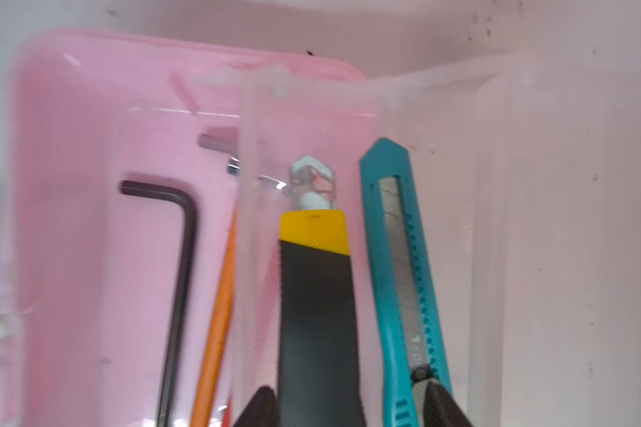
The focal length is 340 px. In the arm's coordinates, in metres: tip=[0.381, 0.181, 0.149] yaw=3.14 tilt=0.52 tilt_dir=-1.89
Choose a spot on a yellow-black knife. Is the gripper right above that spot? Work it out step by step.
Yellow-black knife: pixel (319, 329)
Going straight down, the gripper lands at: (322, 346)
Gap right in the image ~ -0.001 m
Gap up in the image ~ 0.006 m
Image right, in the arm's axes = (cos(yaw), sin(yaw)) = (cos(3.14), sin(3.14)) = (-1.000, 0.002)
Image up, in the arm's axes = (-sin(yaw), cos(yaw)) = (-0.002, -1.000)
Move = gap right * image right + gap up * image up = -0.001 * (-1.000, 0.002) + 0.006 * (-0.002, -1.000) = (0.001, -0.006) m
Target = tip + move = (0.381, 0.181) + (0.001, -0.006) = (0.382, 0.175) m
Distance to move = sqrt(0.001**2 + (-0.006)**2) = 0.006 m
Lined up (within 0.02 m)? 0.006 < 0.02, so yes
